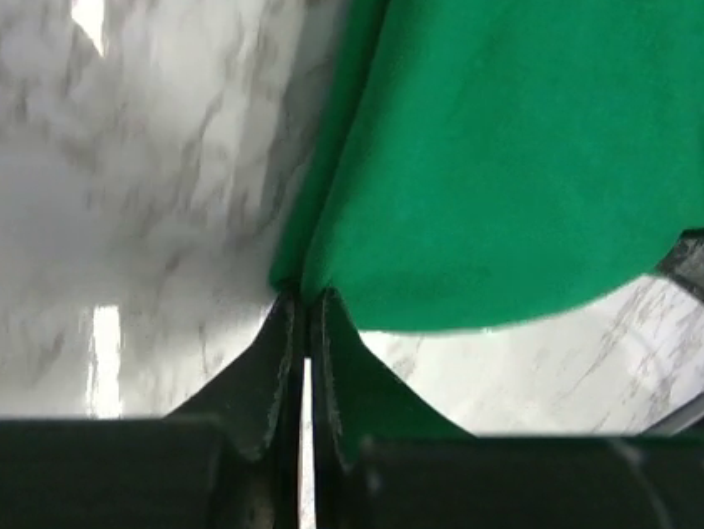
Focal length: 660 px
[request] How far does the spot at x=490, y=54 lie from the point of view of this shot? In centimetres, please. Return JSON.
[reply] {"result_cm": 14.0}
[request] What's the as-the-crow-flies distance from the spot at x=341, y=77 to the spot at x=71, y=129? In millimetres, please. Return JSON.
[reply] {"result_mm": 51}
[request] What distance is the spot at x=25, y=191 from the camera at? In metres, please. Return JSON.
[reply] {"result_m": 0.101}
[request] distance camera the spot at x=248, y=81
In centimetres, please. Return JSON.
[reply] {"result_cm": 11.4}
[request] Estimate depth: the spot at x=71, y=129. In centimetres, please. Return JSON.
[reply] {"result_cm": 10.0}
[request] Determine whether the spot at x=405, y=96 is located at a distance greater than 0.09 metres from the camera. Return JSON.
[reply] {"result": true}
